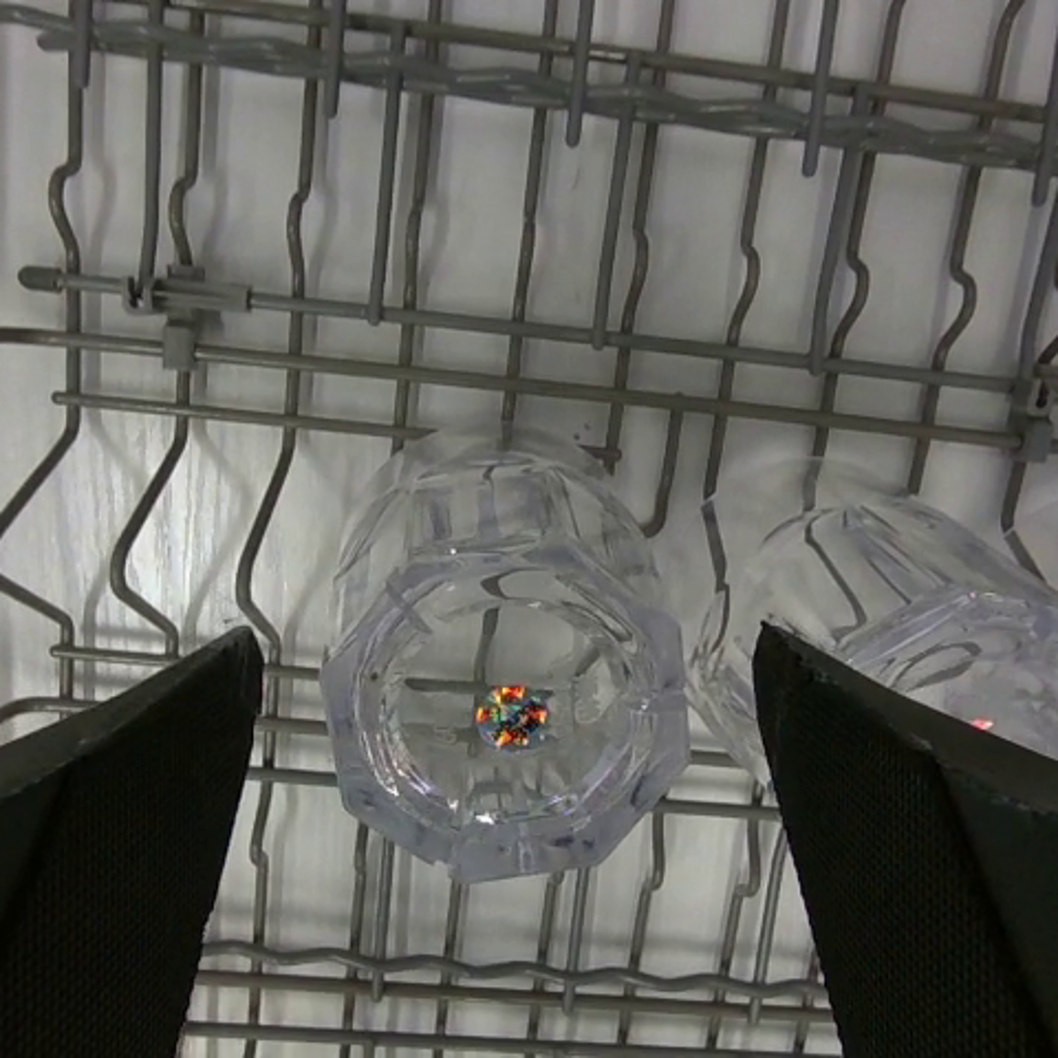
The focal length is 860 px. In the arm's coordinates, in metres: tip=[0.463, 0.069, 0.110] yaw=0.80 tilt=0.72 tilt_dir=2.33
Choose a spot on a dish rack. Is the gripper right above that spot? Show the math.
Dish rack: pixel (1054, 369)
Spot straight below the gripper: (493, 556)
Offset right in the picture ≈ 0.153 m
Offset up in the picture ≈ 0.050 m
Picture right, in the arm's axes = (cos(yaw), sin(yaw)) = (cos(0.80), sin(0.80)) = (0.697, 0.717)
Picture up, in the arm's axes = (-sin(yaw), cos(yaw)) = (-0.717, 0.697)
Move = offset right × picture right + offset up × picture up = 0.153 × (0.697, 0.717) + 0.050 × (-0.717, 0.697) = (0.071, 0.145) m
Target = tip + move = (0.463, 0.069) + (0.071, 0.145) = (0.534, 0.214) m
Distance to move = √(0.071² + 0.145²) = 0.161 m
Lined up (within 0.02 m)? 0.161 ≥ 0.02, so no
